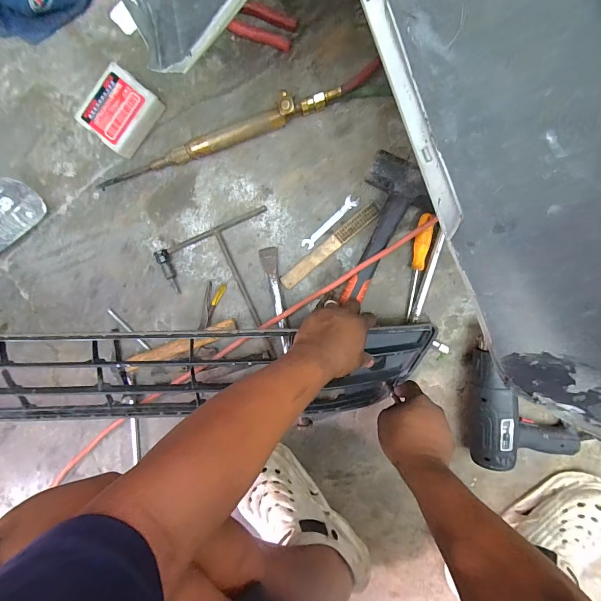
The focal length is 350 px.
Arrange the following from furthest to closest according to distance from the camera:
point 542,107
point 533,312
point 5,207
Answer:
point 5,207, point 542,107, point 533,312

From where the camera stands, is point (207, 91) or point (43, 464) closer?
point (207, 91)

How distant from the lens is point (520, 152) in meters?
0.291

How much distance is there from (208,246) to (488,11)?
1.504 feet

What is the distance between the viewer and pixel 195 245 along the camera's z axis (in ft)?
1.930

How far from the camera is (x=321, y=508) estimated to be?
0.582 meters

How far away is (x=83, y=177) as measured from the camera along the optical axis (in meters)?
0.595

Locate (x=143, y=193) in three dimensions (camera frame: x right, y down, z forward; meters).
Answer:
(-0.267, -0.181, 0.587)

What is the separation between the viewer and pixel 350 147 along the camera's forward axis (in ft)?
1.838

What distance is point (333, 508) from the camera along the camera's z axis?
618mm

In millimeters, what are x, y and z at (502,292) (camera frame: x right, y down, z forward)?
(150, -6, 257)

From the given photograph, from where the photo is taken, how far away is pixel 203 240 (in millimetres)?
587

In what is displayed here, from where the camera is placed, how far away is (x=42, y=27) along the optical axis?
55.4 centimetres

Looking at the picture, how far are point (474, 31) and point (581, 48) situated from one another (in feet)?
0.283

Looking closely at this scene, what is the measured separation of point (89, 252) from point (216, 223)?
231mm

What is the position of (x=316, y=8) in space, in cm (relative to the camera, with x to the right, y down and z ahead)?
(2.5, -46.0, 54.7)

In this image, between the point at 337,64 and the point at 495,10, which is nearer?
the point at 495,10

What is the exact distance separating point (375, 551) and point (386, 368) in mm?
353

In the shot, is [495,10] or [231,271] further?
[231,271]

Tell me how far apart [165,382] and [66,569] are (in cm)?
44.0

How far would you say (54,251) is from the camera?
612 mm

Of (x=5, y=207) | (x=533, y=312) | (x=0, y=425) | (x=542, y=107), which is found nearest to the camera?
(x=533, y=312)

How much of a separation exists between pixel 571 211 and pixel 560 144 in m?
0.060
